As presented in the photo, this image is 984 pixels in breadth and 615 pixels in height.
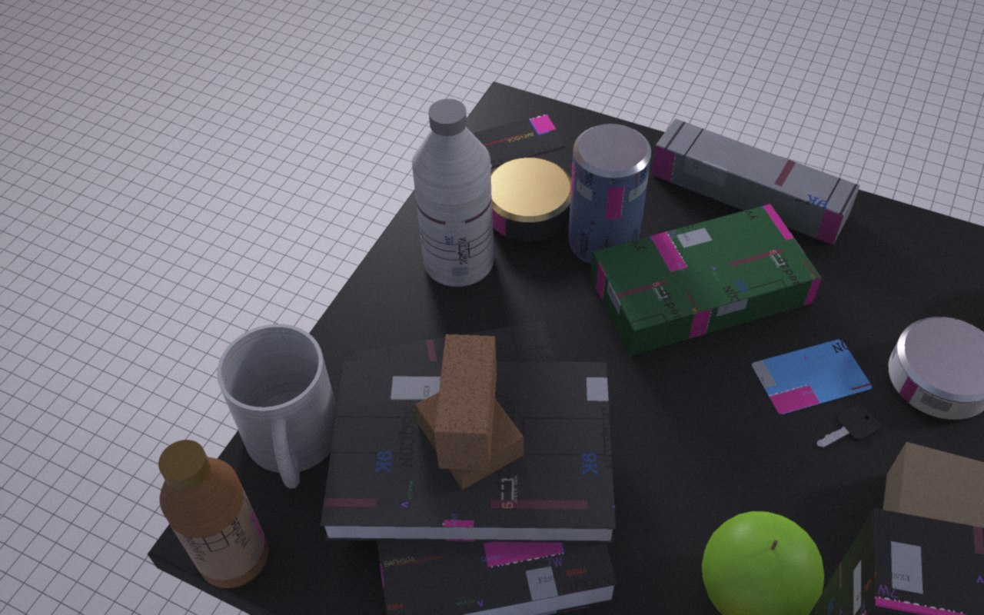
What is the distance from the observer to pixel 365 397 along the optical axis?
0.78 m

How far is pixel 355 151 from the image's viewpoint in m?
2.10

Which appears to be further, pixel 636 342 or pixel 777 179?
pixel 777 179

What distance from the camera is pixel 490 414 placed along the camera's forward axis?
2.279ft

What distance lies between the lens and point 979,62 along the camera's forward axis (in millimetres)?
2233

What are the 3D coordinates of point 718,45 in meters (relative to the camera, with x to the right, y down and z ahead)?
(0.519, -0.600, 2.292)

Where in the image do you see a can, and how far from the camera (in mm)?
(530, 199), 932 mm

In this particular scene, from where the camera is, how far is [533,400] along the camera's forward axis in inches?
30.31

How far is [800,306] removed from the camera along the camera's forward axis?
2.920 feet

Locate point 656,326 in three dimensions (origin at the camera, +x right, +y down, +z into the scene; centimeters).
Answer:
(13.8, 1.6, 83.9)

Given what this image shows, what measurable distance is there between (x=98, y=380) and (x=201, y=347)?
0.607 feet

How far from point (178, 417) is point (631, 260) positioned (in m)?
1.08

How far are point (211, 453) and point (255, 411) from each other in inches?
39.22

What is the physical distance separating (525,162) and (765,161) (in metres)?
0.23

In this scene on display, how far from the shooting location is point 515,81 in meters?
2.23

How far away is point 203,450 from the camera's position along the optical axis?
648 millimetres

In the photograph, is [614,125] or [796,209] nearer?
[614,125]

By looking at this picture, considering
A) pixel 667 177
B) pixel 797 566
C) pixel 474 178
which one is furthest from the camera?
pixel 667 177

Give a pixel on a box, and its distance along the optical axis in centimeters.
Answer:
(703, 278), 86.6 centimeters
